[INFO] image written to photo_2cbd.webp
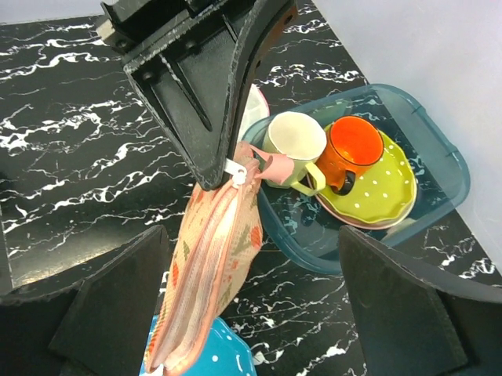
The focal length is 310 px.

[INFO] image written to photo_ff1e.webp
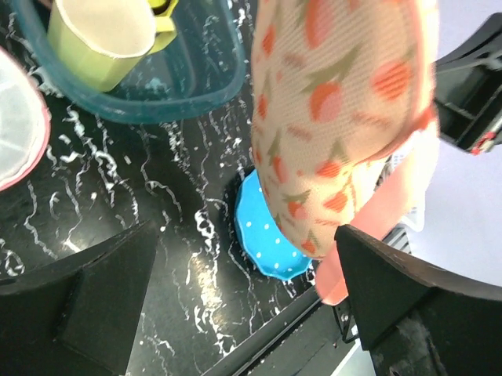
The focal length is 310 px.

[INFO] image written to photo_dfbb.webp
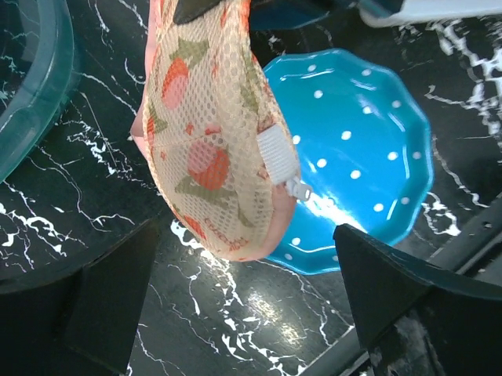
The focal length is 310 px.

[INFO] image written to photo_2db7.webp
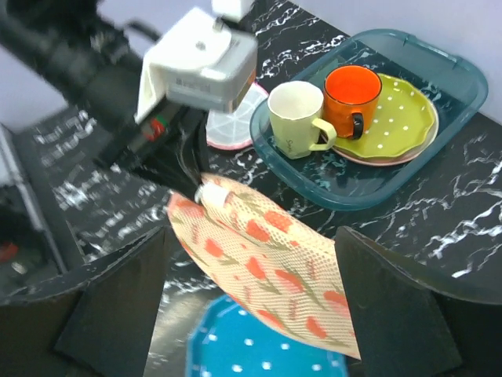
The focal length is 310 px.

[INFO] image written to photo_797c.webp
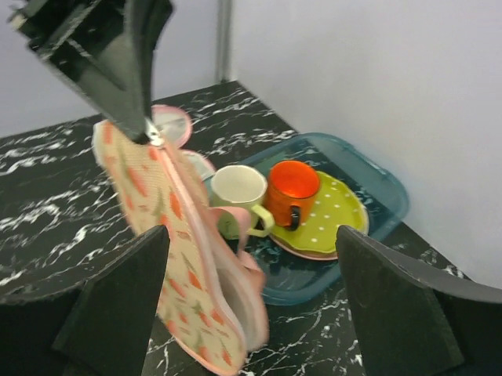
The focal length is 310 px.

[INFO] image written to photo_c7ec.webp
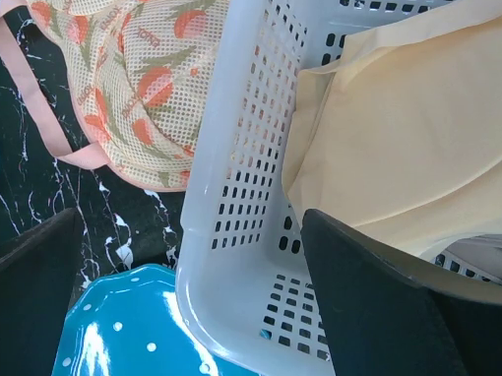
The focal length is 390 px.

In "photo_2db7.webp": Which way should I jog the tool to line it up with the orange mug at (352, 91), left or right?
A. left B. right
B. right

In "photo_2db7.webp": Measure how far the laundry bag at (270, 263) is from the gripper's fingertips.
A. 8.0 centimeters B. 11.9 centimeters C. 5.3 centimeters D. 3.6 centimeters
B. 11.9 centimeters

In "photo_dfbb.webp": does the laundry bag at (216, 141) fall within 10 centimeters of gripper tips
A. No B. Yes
B. Yes

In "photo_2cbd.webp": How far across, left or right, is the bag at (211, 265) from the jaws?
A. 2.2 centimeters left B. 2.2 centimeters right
A. 2.2 centimeters left

